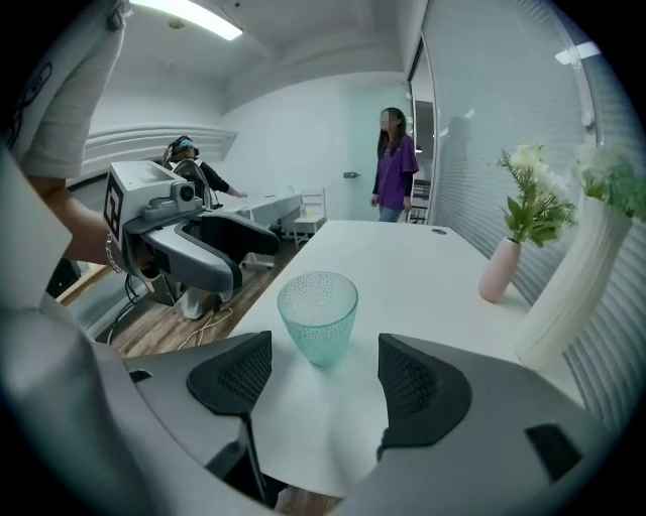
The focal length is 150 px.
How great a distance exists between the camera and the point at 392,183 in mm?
1139

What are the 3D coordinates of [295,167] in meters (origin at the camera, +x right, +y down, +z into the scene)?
(-0.419, -1.357, 2.057)

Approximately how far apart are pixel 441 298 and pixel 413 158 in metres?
1.19

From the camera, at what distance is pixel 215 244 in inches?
6.42

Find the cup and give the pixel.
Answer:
(318,317)

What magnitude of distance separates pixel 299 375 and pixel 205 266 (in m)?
0.16

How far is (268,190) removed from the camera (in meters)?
2.34

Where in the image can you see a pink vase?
[500,269]

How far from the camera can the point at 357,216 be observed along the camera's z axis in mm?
2159

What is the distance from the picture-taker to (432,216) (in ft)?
3.33

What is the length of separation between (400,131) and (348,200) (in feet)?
3.91

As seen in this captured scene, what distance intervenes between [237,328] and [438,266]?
0.45 m

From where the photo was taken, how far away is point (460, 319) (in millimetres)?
192

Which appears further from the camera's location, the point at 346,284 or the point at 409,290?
the point at 409,290

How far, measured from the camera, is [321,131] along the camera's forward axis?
171.8 centimetres

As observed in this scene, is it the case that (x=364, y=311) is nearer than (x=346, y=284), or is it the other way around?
(x=346, y=284)

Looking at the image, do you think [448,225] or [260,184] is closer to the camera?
[448,225]

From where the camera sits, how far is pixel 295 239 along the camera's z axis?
254.3 centimetres

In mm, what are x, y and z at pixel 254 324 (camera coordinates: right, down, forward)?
(-107, 102, 218)

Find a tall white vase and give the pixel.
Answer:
(572, 303)
